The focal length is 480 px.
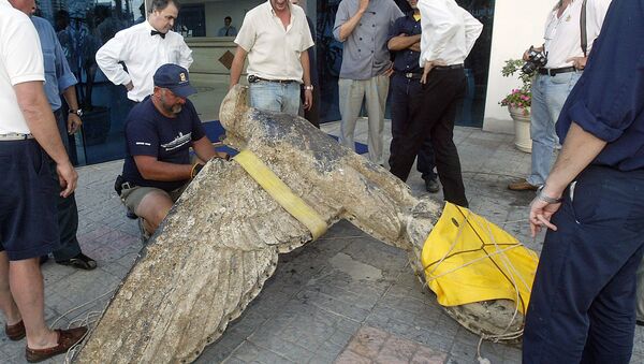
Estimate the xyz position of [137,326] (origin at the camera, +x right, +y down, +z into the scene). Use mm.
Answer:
(-757, 596, 1964)

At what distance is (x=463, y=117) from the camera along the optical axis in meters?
7.84

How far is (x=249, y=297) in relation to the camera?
2.16 metres

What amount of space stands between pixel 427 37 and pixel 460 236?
66.9 inches

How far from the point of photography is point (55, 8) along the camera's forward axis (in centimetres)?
522

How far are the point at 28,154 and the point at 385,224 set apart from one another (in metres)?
1.77

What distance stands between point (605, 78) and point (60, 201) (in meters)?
3.10

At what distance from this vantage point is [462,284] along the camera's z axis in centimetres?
234

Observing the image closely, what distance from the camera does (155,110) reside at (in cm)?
306

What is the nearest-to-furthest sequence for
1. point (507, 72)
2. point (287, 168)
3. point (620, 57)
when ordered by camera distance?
point (620, 57), point (287, 168), point (507, 72)

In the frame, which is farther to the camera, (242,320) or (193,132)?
(193,132)

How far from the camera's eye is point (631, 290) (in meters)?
1.81

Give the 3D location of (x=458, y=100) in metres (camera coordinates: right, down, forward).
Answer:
(1.09, -0.65, 3.81)

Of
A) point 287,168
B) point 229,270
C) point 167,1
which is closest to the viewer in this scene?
point 229,270

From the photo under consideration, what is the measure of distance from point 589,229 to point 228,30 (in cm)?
867

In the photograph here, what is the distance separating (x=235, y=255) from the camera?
85.6 inches

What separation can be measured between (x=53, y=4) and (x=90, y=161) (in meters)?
1.81

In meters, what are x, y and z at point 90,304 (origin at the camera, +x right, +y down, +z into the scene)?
(-1.37, 0.73, 2.83)

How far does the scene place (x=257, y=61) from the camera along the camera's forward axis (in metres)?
4.27

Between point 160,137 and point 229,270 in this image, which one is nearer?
point 229,270

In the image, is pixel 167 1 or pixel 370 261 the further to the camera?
pixel 167 1

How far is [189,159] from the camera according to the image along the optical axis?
3469mm

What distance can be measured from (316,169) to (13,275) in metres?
1.56
